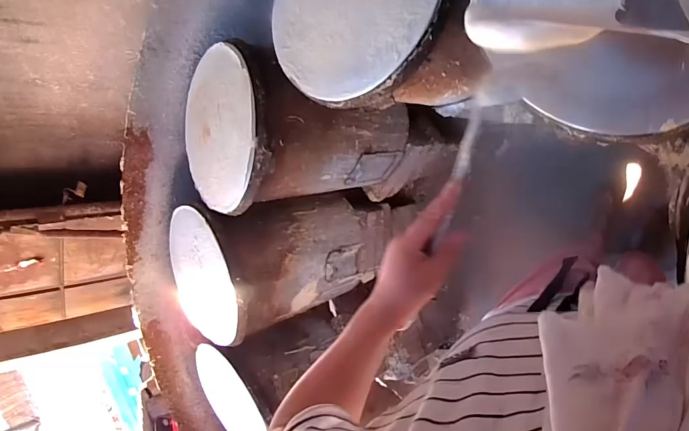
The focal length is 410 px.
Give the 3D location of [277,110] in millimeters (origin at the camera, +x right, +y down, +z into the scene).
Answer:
(-142, -204, 807)

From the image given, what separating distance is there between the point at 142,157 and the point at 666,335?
4.011 feet

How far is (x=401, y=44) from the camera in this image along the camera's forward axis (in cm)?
53.6

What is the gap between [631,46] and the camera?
32.7cm

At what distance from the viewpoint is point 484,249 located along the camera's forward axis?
1.404 meters

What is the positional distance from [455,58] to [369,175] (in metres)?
0.513

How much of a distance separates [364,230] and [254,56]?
65.4 cm

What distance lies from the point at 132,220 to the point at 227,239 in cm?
42.5

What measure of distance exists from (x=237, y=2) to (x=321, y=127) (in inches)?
17.92

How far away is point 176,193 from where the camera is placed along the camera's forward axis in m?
1.200

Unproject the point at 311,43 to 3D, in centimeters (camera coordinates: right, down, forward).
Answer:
(-6.8, -28.3, 64.9)

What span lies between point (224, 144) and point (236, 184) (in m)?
0.090

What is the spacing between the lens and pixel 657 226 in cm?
98.0

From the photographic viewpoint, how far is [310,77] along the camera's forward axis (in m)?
0.666

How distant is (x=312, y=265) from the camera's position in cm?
112.8

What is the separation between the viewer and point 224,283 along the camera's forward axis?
956 mm

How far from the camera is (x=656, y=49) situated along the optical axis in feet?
1.008

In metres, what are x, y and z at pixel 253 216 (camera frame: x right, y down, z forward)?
(-0.228, 0.007, 1.002)
